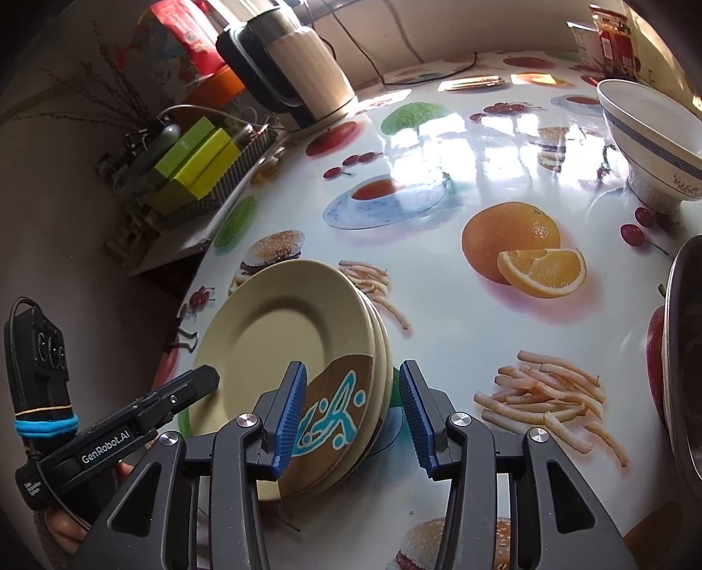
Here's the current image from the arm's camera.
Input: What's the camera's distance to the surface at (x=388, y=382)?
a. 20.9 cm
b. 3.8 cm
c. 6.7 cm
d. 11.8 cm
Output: d
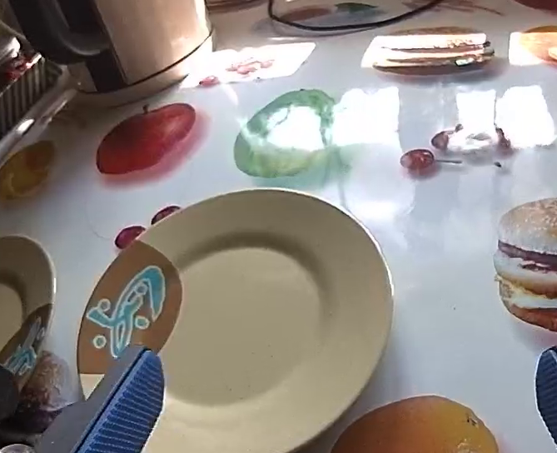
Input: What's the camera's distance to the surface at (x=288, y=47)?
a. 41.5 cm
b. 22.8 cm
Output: a
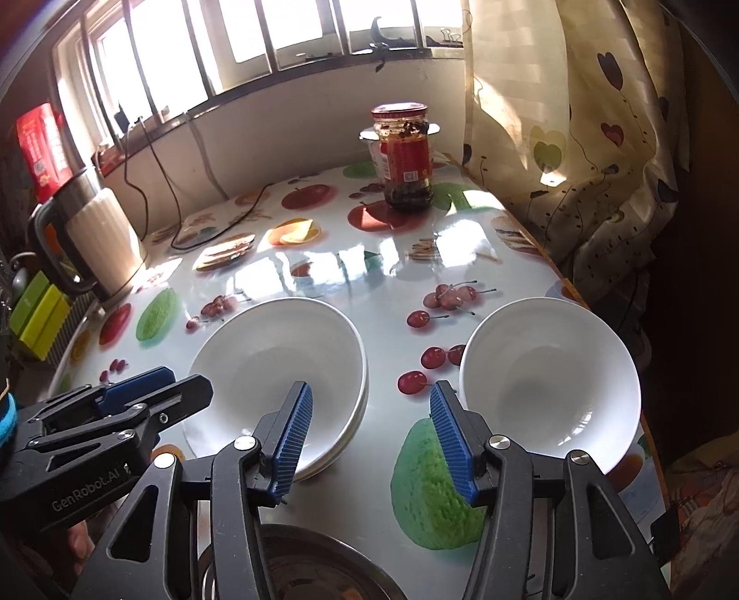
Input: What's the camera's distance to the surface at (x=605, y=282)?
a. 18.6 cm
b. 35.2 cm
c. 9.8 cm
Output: b
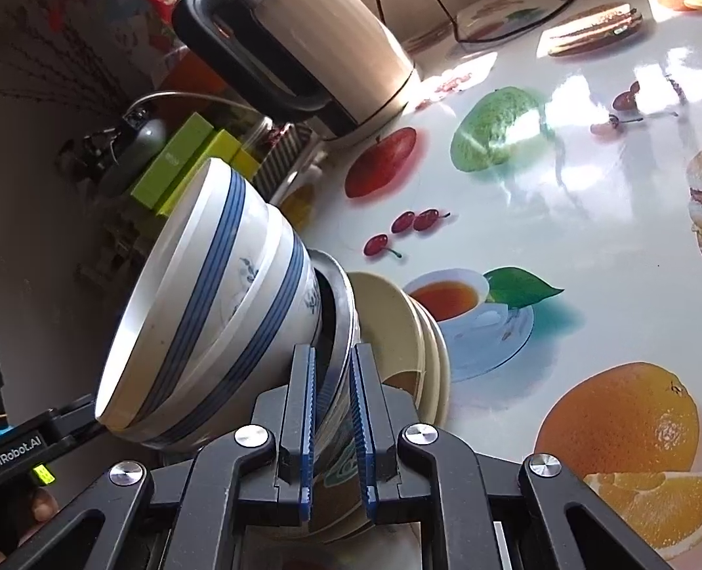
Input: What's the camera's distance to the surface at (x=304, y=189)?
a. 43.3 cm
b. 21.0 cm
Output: a
